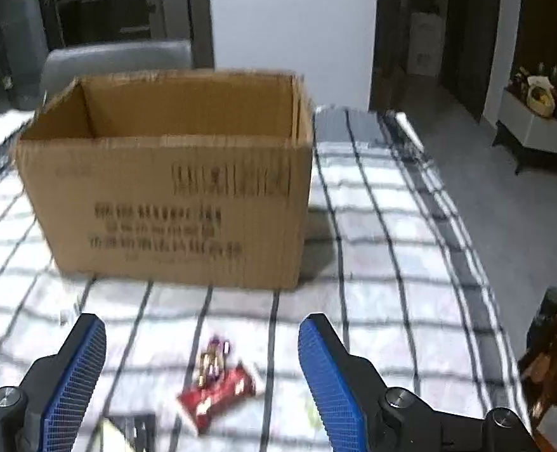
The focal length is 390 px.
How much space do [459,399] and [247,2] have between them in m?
1.347

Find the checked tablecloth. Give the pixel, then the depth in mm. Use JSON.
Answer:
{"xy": [386, 260], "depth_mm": 387}

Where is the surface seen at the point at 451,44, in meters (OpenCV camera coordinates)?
(1.554, -1.507, 2.874)

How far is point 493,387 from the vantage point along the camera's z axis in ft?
0.894

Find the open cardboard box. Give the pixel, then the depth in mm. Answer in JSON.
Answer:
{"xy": [170, 177], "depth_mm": 265}

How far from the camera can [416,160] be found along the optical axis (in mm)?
550

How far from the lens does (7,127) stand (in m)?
0.631

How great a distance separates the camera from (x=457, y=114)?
2632 millimetres

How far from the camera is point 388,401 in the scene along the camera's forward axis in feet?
0.269

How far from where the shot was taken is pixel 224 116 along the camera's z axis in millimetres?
386

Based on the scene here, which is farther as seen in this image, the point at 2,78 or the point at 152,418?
the point at 2,78

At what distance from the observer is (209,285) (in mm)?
344

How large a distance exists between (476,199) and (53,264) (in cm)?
190.8

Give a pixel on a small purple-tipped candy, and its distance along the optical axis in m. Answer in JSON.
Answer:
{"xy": [214, 358], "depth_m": 0.273}

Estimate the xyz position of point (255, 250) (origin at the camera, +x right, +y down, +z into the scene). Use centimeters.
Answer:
(-1.8, 2.0, 31.1)

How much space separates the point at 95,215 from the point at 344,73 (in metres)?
1.295

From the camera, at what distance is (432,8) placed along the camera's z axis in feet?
9.594

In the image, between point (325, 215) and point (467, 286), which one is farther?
point (325, 215)

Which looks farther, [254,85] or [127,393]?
[254,85]

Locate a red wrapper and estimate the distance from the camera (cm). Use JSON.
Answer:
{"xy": [217, 395], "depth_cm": 25.1}

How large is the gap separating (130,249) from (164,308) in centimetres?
6.0
